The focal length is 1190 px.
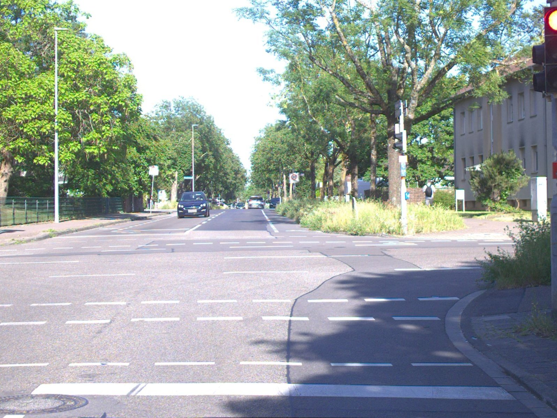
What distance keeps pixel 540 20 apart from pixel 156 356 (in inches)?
1353

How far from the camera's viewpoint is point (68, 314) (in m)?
14.2

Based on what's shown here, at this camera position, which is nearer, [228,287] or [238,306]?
[238,306]

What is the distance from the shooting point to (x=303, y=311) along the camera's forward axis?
546 inches

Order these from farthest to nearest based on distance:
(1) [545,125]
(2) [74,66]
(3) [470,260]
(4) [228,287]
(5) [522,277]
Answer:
(1) [545,125] → (2) [74,66] → (3) [470,260] → (4) [228,287] → (5) [522,277]

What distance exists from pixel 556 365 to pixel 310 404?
261 centimetres

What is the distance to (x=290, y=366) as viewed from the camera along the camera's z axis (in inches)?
396

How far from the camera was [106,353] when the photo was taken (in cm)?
1066

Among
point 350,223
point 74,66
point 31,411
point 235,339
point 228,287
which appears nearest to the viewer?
point 31,411

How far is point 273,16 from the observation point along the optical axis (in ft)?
133

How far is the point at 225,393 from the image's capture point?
858 cm

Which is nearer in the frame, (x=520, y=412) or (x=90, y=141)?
(x=520, y=412)

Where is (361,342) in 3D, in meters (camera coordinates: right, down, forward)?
(0.79, 1.27, 11.44)

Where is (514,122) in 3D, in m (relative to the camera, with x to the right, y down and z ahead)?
(12.56, -4.56, 63.71)

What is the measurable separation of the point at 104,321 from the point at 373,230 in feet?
73.4

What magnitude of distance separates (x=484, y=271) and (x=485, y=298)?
479cm

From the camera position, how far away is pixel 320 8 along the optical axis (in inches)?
1572

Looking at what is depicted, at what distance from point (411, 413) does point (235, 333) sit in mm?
4099

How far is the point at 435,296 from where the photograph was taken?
15.5m

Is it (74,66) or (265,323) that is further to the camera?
(74,66)

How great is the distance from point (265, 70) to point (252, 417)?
51499mm

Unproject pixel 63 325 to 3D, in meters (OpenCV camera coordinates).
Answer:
(-2.36, 1.27, 13.09)

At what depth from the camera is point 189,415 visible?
7.82 meters
